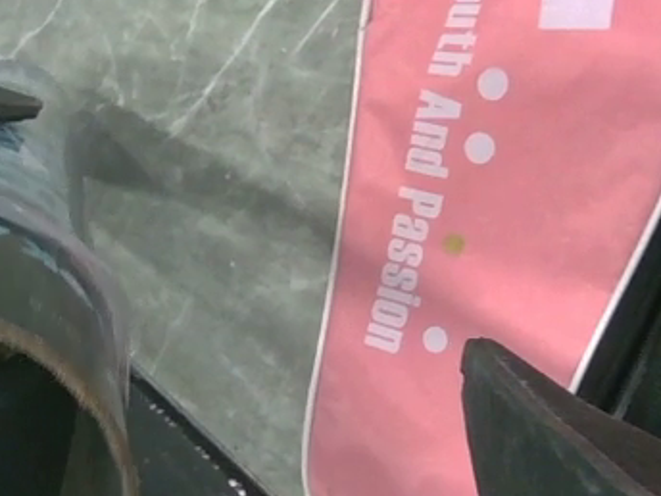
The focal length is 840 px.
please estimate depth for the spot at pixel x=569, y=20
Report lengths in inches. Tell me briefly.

11.9 inches from the camera.

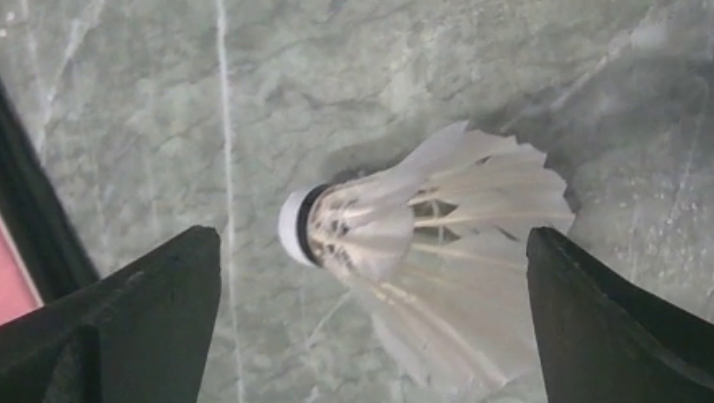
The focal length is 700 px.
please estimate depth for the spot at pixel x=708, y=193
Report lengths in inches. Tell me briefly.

6.6 inches from the camera.

